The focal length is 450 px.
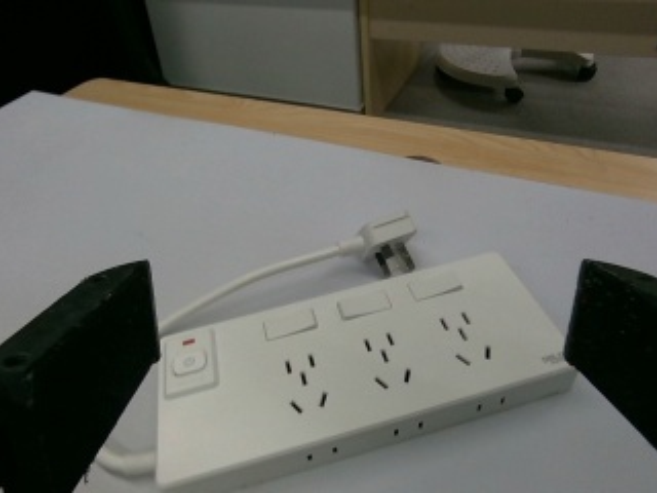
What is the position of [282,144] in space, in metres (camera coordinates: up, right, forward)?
(0.100, -0.046, 0.440)

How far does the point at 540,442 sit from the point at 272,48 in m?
1.537

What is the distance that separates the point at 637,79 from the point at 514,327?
1909 mm

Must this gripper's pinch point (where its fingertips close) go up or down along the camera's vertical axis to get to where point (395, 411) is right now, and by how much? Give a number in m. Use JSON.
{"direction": "down", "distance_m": 0.072}

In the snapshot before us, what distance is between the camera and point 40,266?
349 millimetres

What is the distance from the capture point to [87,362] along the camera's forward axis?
0.069 metres

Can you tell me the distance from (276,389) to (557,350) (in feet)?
0.471

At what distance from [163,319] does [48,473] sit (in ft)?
0.811

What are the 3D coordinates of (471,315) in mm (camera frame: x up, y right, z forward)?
(-38, 78, 247)

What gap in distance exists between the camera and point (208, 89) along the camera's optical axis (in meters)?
1.724

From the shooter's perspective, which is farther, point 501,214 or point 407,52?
point 407,52

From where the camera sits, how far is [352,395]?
0.220m

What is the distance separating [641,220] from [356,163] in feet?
0.731

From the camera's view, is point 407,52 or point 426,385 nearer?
point 426,385

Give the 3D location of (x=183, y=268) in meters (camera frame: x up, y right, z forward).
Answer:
(-0.016, -0.108, 0.330)

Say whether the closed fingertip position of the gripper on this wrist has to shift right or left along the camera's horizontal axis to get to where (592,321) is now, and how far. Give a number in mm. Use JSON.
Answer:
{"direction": "right", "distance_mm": 45}

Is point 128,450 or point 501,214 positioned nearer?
point 128,450

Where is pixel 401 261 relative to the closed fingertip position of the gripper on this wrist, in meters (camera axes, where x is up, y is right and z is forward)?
(-0.004, 0.044, 0.197)

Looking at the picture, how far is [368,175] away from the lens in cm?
39.0

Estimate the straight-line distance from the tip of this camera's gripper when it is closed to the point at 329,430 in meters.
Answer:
0.125

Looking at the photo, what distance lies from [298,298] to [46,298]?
188mm

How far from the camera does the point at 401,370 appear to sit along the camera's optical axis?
0.227 metres

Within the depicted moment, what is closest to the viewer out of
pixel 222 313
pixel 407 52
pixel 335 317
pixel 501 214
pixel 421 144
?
pixel 335 317

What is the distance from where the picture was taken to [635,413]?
8.0 centimetres

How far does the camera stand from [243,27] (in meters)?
1.500

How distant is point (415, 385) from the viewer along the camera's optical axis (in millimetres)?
221

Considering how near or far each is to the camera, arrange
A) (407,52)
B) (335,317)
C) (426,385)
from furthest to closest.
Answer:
(407,52) → (335,317) → (426,385)
